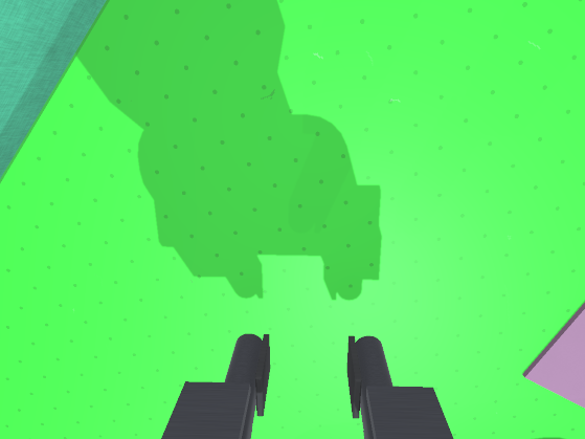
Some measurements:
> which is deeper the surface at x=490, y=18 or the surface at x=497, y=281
the surface at x=497, y=281
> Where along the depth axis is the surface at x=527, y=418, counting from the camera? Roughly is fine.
201 mm
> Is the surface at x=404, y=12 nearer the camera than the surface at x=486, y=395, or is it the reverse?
the surface at x=404, y=12
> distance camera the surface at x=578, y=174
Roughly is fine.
165 mm
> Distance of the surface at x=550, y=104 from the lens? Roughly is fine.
158 mm
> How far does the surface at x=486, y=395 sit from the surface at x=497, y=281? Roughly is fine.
64 mm
